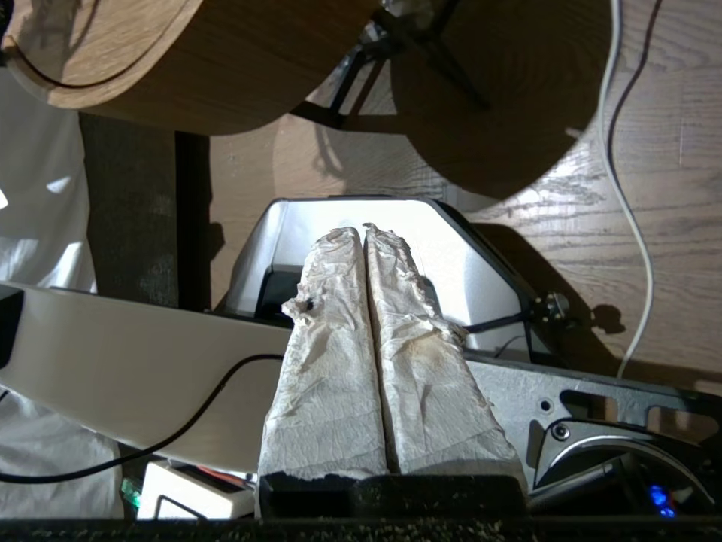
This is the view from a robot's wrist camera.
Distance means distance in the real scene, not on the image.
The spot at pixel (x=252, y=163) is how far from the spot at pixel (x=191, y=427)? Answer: Roughly 779 millimeters in a straight line.
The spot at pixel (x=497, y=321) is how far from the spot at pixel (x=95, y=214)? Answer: Roughly 723 millimeters in a straight line.
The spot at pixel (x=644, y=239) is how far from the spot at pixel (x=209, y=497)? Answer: Roughly 643 millimeters in a straight line.
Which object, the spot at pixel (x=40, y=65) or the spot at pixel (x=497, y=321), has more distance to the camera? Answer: The spot at pixel (x=497, y=321).
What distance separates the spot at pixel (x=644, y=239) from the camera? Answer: Looks like 701 millimeters.
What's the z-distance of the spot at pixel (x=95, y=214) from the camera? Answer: 854 millimeters.
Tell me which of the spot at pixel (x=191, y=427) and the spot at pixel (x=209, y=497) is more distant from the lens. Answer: The spot at pixel (x=209, y=497) is deeper.
